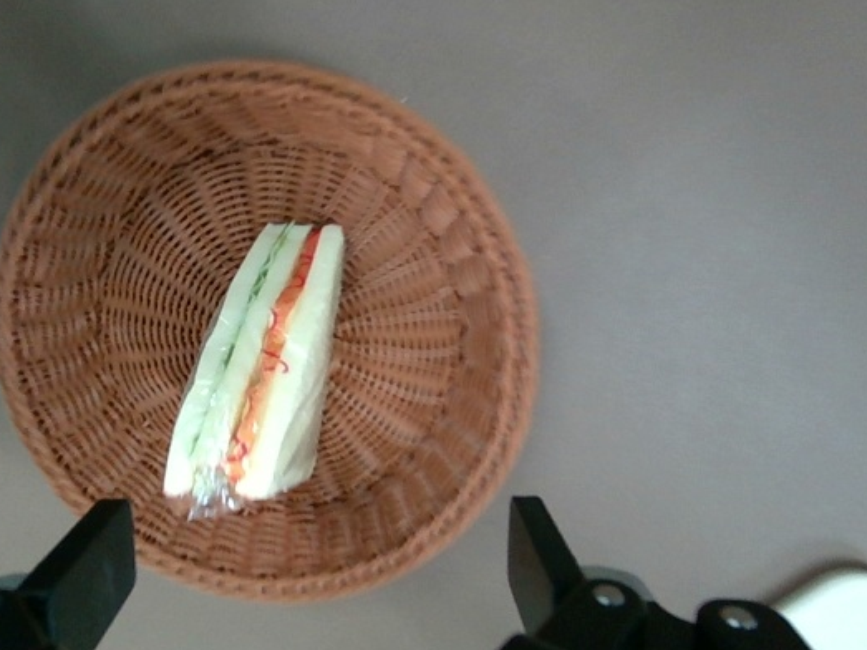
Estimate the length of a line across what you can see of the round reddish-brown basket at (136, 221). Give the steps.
Actual span ~ 29.2 cm
Edge pixels: (264, 63), (264, 597)
Span in the image = 597 - 63 = 534 px
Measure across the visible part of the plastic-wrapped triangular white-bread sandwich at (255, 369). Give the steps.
Actual span ~ 6.1 cm
Edge pixels: (199, 361), (325, 380)
Span in the image = sqrt((325 - 199)**2 + (380 - 361)**2) = 127 px
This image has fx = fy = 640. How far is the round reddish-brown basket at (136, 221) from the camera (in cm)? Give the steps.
Depth = focal length * actual span / span in the image = 640 * 29.2 / 534 = 35.0 cm
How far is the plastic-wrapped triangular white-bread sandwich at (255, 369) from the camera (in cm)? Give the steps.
Depth = focal length * actual span / span in the image = 640 * 6.1 / 127 = 30.7 cm
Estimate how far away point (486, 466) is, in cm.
34.6
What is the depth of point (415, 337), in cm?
37.6
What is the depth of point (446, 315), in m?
0.373
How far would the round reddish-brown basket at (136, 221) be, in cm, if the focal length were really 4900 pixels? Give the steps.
Depth = focal length * actual span / span in the image = 4900 * 29.2 / 534 = 267.9 cm
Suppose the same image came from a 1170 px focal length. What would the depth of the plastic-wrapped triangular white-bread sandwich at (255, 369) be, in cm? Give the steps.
Depth = focal length * actual span / span in the image = 1170 * 6.1 / 127 = 56.2 cm
